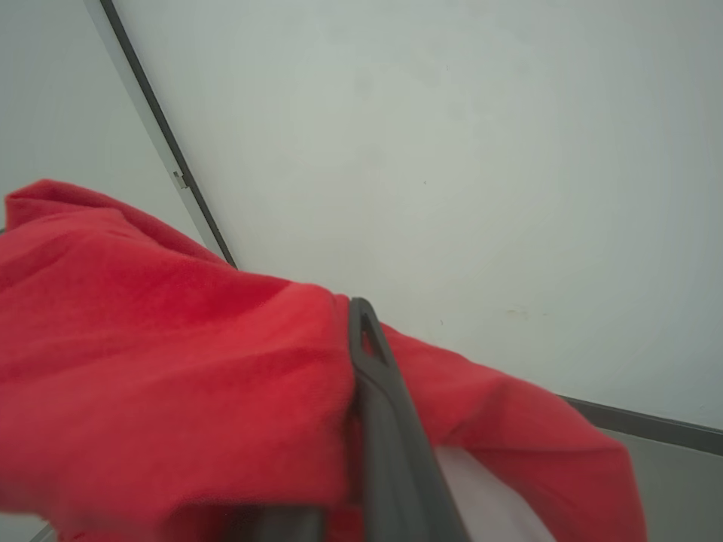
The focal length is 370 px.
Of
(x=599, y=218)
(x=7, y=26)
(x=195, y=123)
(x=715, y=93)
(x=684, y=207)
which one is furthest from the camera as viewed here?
(x=195, y=123)

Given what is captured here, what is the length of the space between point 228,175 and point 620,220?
0.712m

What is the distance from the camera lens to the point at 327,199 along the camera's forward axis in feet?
2.191

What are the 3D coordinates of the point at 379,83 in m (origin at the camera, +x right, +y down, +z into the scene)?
(0.025, -0.248, 0.504)

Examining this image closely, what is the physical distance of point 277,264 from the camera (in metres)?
0.871

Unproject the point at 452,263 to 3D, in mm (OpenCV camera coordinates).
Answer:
(142, -13, 578)

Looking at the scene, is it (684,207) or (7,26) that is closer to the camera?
(684,207)

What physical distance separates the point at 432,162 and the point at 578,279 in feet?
0.807

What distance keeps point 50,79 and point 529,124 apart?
699mm

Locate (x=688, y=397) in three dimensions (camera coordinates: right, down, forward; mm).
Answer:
(433, 166, 457)

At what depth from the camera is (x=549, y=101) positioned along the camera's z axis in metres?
0.399

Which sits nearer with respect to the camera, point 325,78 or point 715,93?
point 715,93

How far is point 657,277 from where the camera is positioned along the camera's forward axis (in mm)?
415

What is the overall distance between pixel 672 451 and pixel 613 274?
0.979 feet

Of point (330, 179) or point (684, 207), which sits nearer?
point (684, 207)

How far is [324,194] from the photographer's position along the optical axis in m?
0.667

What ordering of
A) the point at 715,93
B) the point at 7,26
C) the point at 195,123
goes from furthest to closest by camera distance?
the point at 195,123 → the point at 7,26 → the point at 715,93

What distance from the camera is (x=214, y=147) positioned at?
2.567ft

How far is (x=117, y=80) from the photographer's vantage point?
666 mm

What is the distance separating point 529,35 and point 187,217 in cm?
67.1

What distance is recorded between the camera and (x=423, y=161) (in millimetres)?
522

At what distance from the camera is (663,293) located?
41.9 cm

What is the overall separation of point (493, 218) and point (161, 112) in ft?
2.166
